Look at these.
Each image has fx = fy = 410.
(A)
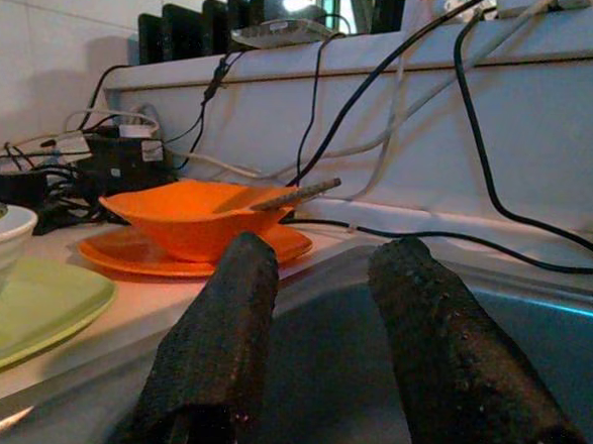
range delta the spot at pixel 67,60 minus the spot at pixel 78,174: 11.5 centimetres.
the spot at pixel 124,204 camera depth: 40.5 centimetres.
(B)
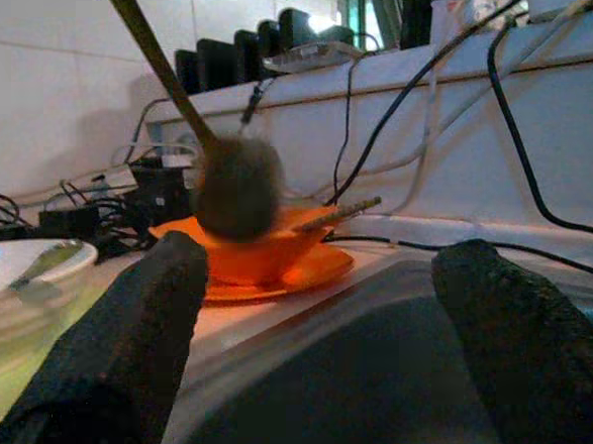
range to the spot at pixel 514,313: 7.2 centimetres.
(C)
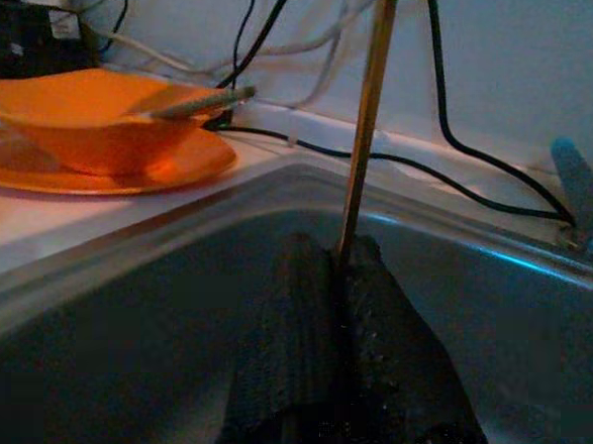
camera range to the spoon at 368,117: 6.8 centimetres.
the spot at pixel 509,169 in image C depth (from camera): 31.7 centimetres.
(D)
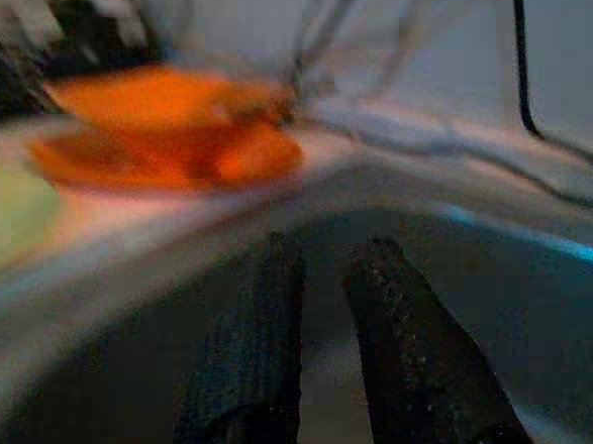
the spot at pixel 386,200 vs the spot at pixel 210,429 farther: The spot at pixel 386,200.
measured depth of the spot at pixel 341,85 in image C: 41.7 centimetres.
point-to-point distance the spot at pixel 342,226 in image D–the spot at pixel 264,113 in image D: 10.5 centimetres.
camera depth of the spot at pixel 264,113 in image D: 30.8 centimetres.
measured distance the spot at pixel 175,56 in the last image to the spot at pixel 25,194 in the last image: 40.8 centimetres.
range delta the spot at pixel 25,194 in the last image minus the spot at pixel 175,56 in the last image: -33.7 centimetres.
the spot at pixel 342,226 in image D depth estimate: 31.6 centimetres.
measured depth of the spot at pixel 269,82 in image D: 49.3 centimetres.
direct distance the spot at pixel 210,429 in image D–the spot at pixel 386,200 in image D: 28.6 centimetres.
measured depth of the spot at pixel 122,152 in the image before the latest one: 30.1 centimetres.
